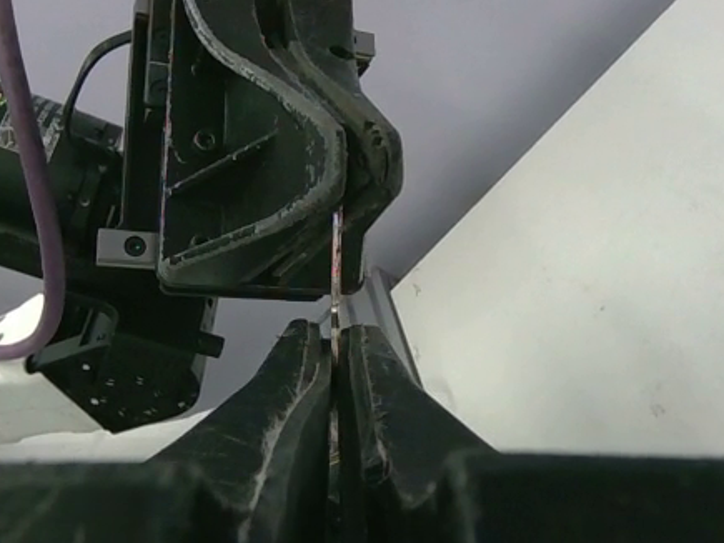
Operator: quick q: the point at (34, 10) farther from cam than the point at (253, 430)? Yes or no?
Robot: Yes.
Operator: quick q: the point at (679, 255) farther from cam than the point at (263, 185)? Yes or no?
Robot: Yes.
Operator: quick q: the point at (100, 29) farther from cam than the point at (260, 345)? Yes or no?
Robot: No.
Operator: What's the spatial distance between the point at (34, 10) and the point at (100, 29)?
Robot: 0.050 m.
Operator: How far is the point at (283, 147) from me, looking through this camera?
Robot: 0.157 m.
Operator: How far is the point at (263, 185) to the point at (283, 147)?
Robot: 0.015 m.
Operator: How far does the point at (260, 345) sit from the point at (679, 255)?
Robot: 0.445 m.
